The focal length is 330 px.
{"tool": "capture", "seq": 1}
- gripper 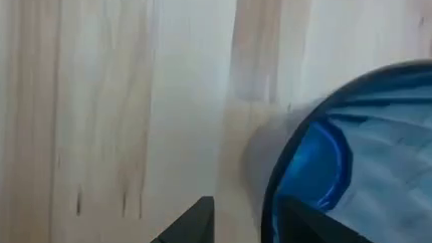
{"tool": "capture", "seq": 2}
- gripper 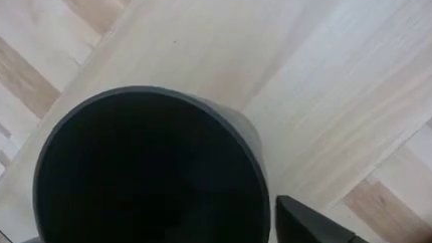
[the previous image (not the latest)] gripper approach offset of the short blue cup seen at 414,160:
9.0 cm
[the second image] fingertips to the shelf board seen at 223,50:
13.9 cm
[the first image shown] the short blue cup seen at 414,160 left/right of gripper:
Right
